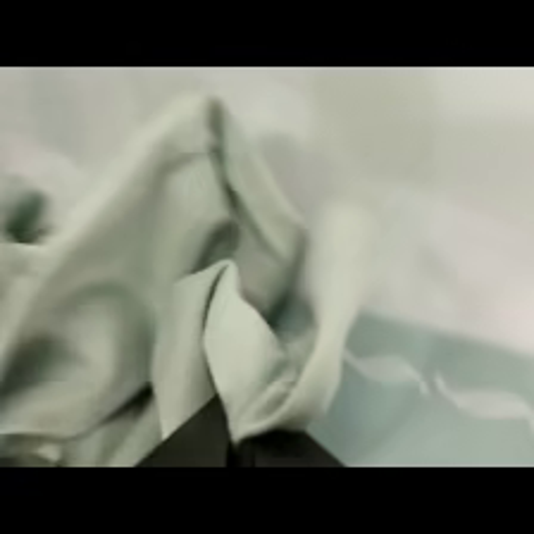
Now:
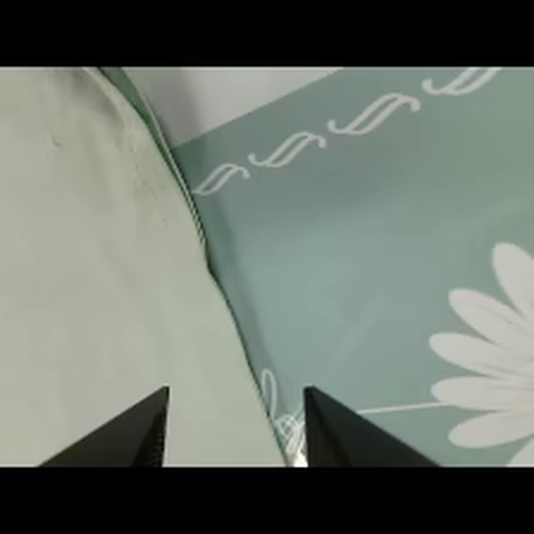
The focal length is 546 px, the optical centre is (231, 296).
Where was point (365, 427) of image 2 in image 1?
on the gripper
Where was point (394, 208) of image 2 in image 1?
out of view
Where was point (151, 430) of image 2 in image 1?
on the gripper
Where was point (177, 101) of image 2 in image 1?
out of view
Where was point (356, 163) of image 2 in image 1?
out of view
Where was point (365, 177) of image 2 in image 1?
out of view
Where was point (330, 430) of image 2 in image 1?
on the gripper
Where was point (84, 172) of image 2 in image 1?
out of view
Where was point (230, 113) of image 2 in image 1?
out of view
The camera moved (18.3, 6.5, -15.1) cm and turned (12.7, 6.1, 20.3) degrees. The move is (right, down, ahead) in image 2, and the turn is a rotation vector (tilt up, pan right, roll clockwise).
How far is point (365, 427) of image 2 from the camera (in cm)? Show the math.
In image 1: it moves with the camera, so can't triangulate
Estimated depth: about 15.5 cm
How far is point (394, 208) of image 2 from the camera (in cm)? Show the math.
In image 1: out of view, so can't triangulate
Estimated depth: about 21.1 cm
